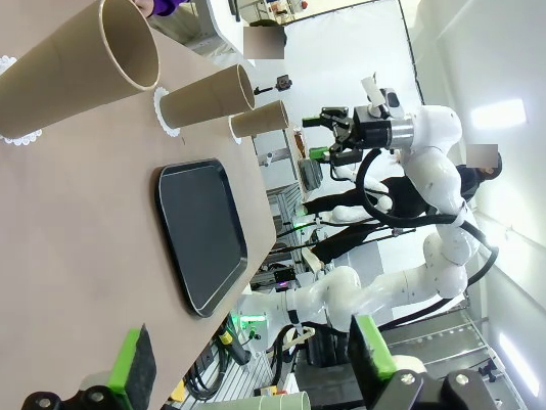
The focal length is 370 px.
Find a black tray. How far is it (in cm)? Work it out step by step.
Pixel: (197, 212)
Opposite edges: (184, 163), (222, 297)
Apparent size = sqrt((222 - 184)^2 + (297 - 163)^2) = 139 px
True size ≈ 26.1 cm
Distance from the camera = focal length * true size / apparent size = 370 * 26.1 / 139 = 69.5 cm
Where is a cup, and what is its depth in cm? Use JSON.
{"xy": [98, 60], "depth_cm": 22.6}
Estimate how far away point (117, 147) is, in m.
0.482
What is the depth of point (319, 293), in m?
1.056
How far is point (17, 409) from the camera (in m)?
0.228
